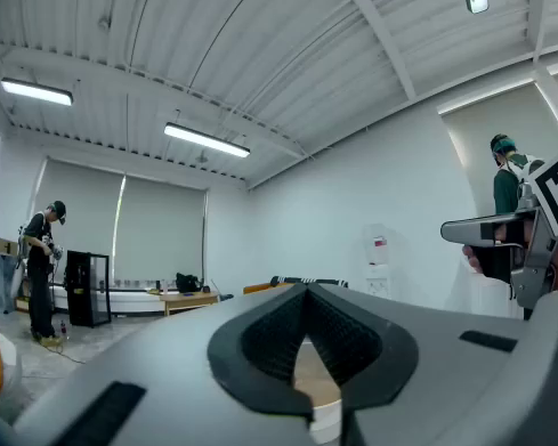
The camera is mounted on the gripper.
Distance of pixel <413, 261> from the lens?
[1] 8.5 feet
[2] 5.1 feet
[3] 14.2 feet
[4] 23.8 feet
2
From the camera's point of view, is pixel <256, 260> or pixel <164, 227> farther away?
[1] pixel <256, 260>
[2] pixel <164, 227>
1
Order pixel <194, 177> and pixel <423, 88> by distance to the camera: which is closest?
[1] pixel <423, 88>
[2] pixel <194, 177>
1
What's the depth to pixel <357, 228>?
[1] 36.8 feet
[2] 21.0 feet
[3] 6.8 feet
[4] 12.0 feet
3
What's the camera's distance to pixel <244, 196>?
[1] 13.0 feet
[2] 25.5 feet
1
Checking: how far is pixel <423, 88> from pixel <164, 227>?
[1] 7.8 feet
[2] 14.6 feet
2
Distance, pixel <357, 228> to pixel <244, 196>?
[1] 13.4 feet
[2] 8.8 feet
2
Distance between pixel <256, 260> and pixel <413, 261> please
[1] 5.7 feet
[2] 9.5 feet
2
